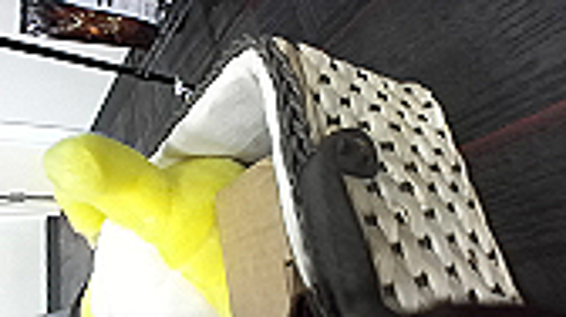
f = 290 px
In this image, the depth of pixel (449,18) is roughly 718 mm.
Relative to the camera, pixel (368,28) sits at a depth of 874 mm.
Going straight from pixel (368,28) to pixel (449,18) covers 220 mm.
